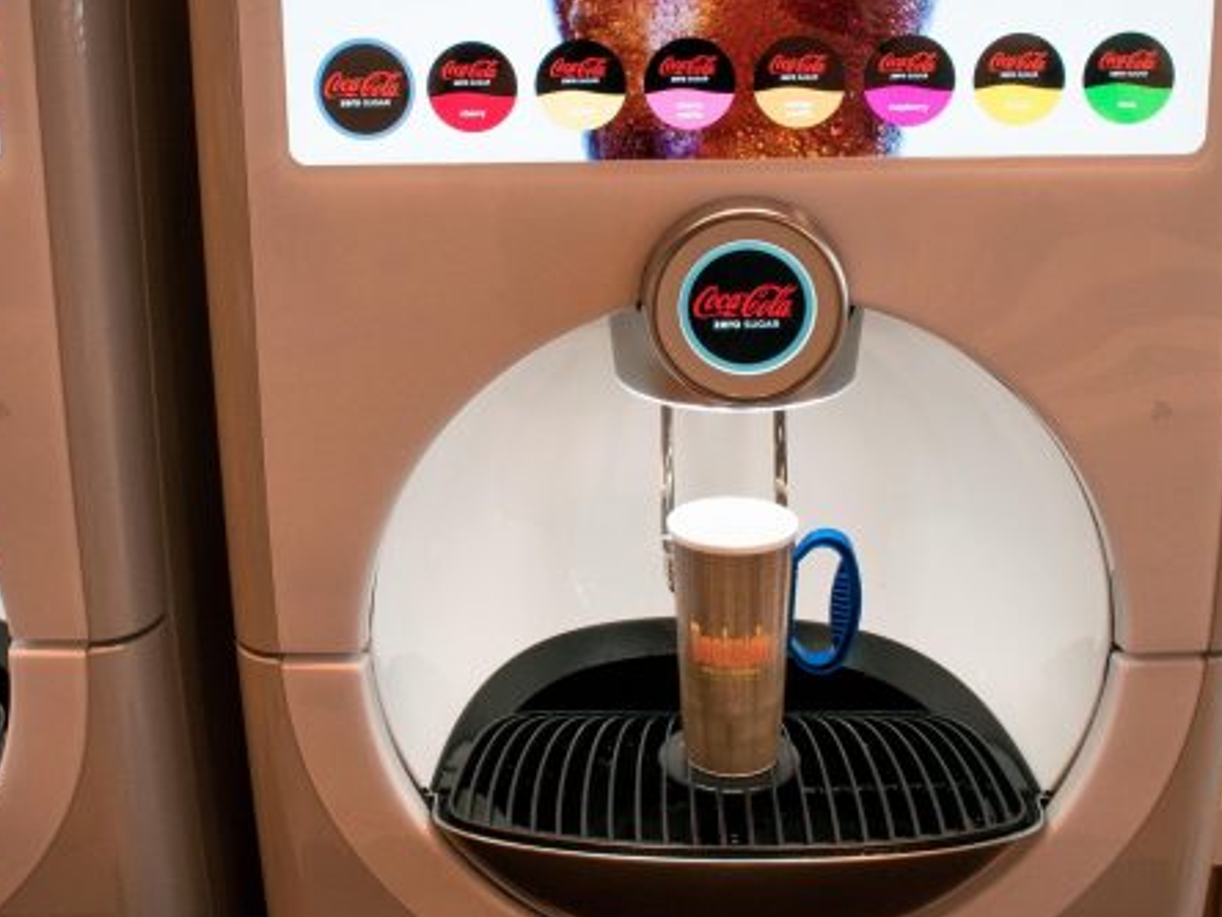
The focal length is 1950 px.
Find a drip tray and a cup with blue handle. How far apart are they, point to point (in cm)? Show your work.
Drip tray: at (705, 846), depth ≈ 121.5 cm
Cup with blue handle: at (747, 626), depth ≈ 123.2 cm
Gap in the image plane ≈ 13.7 cm
Depth gap = 123.2 − 121.5 = 1.7 cm
Straight-line distance = √(gap in the image plane² + depth gap²) = √(13.7² + 1.7²) = 13.8 cm
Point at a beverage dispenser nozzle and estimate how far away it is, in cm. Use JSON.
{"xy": [738, 329], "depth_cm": 117.0}
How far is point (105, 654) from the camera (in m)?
1.260
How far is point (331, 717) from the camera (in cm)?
125.6
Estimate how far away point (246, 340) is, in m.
1.211
